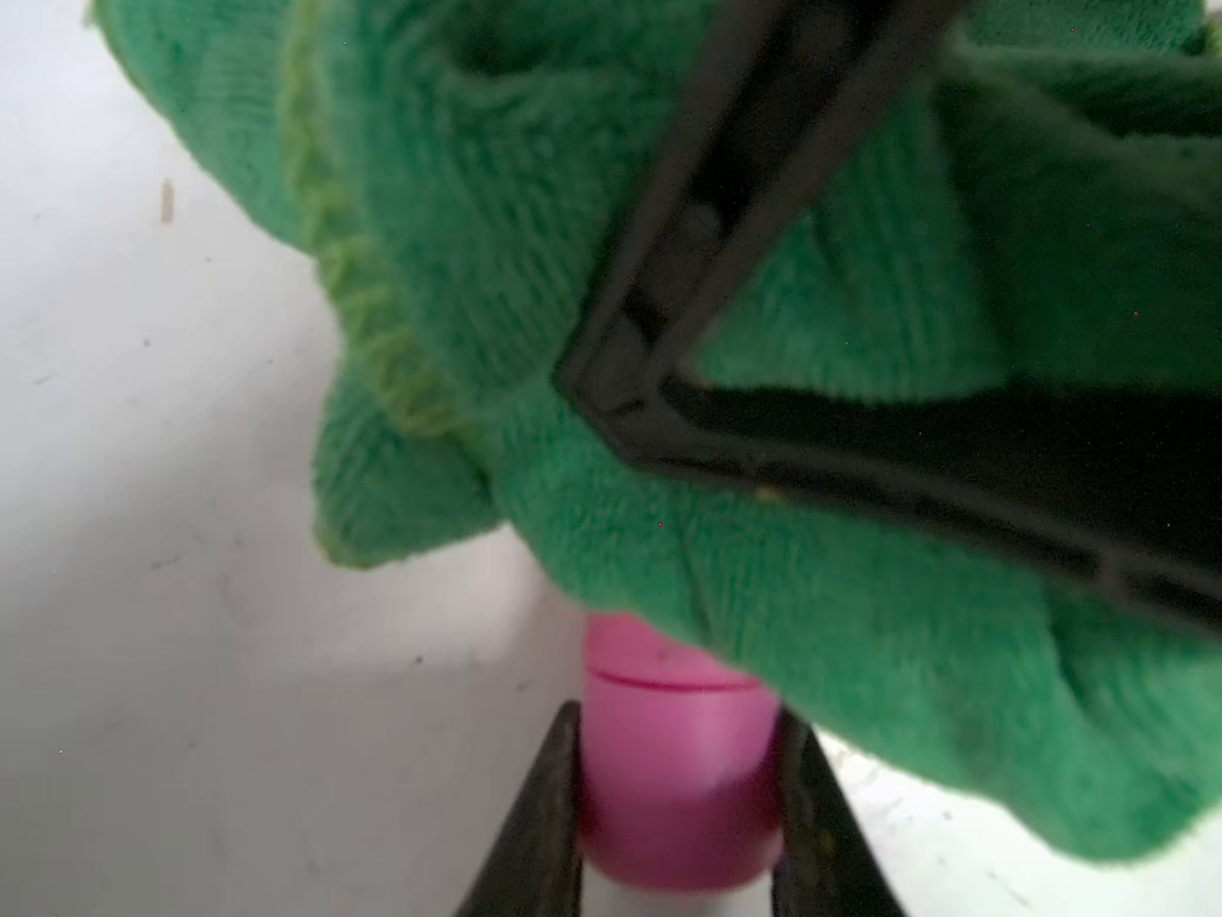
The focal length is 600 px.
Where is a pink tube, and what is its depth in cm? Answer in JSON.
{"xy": [679, 719], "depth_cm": 8.1}
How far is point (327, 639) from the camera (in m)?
0.10
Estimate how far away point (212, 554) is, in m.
0.10
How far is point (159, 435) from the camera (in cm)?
10.3
